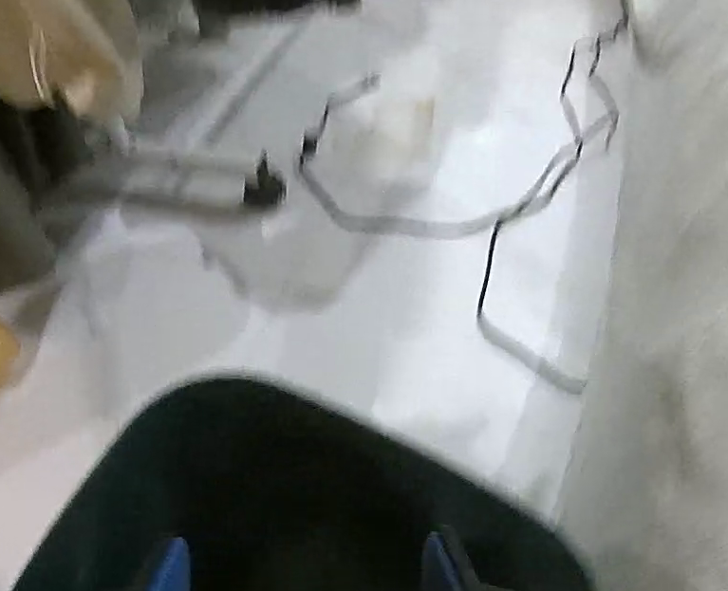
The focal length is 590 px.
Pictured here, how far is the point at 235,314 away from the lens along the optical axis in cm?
60.6

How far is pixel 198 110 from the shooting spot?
0.785 metres

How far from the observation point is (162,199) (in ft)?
2.333

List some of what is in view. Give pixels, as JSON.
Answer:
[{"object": "bin", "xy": [308, 471]}]

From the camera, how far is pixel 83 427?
21.24 inches

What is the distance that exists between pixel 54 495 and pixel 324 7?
1.686 ft

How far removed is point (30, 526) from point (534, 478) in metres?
0.494

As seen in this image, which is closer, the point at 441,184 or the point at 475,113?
the point at 441,184

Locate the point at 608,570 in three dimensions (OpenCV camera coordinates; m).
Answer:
(0.105, 0.109, 0.208)

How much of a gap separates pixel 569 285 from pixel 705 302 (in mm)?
385

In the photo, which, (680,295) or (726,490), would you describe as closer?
(726,490)

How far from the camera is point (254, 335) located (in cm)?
58.9

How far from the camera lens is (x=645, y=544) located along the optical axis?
0.616ft

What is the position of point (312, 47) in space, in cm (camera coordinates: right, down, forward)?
(-7.4, -40.8, 89.4)

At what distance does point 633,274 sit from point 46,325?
23.96 inches

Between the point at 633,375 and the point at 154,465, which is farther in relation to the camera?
the point at 633,375

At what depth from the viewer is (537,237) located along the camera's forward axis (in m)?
0.647

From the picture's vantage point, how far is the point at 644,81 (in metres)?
0.566
